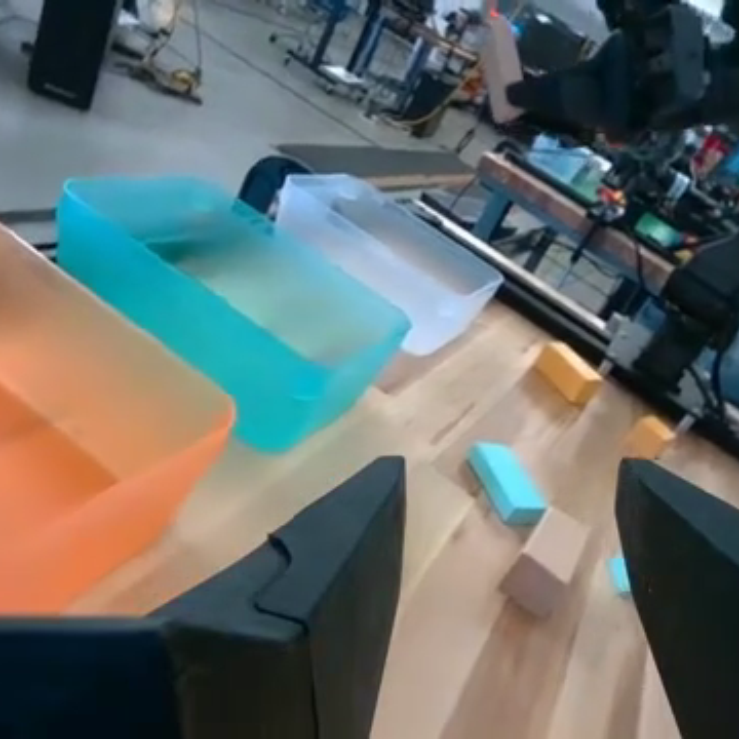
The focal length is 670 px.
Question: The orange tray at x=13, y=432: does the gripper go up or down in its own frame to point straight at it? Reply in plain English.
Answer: For pointing at the orange tray at x=13, y=432, the required vertical shift in the gripper's own frame is down.

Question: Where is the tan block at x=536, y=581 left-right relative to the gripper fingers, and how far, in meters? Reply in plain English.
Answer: The arm's lateral step to align the jaws with the tan block at x=536, y=581 is 0.029 m to the right.

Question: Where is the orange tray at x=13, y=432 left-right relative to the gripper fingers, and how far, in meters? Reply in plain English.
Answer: The arm's lateral step to align the jaws with the orange tray at x=13, y=432 is 0.207 m to the left.

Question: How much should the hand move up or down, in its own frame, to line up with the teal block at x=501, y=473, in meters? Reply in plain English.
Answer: In the gripper's own frame, the vertical correction needed to align with the teal block at x=501, y=473 is 0.155 m down.

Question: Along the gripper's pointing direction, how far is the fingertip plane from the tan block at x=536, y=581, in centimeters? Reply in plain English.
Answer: Looking down the gripper's axis, the fingertips are behind the tan block at x=536, y=581 by 20.0 cm.

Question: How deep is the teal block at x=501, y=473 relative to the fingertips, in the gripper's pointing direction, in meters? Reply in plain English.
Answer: Along where the gripper points, the separation between its tips and the teal block at x=501, y=473 is 0.295 m.

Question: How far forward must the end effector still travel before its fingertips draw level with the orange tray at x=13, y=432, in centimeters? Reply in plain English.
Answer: In the pointing direction, the distance still to close between the jaws and the orange tray at x=13, y=432 is 16.5 cm.

